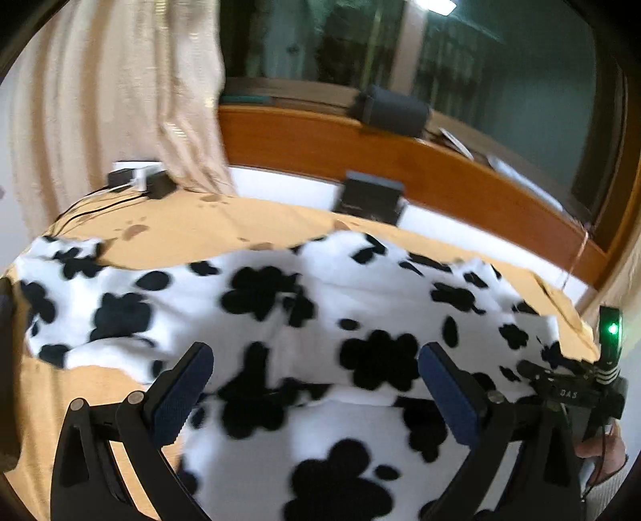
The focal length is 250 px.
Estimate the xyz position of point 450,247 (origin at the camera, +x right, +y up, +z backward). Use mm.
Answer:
(253, 47, -411)

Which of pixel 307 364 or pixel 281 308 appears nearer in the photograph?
pixel 307 364

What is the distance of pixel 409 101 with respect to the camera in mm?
278

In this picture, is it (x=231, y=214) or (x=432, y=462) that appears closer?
(x=432, y=462)

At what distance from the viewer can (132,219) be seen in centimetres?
31.1

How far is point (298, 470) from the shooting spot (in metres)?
0.12

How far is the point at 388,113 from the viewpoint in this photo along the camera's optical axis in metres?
0.29

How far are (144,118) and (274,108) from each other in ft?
0.74

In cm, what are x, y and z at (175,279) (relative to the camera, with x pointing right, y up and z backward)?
(-14.6, -0.7, -22.8)

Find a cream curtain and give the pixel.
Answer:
[120,100]

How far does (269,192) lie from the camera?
17.30 inches

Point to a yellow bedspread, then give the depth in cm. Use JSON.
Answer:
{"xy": [180, 233], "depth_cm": 30.5}

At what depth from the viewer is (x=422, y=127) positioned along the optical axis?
304 millimetres

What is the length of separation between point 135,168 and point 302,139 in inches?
13.61

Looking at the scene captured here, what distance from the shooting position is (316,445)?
5.51 inches

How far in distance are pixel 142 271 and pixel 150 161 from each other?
1.035 ft

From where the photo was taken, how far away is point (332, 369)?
7.44 inches

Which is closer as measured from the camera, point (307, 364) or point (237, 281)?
point (307, 364)

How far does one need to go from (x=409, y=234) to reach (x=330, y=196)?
15.6 cm
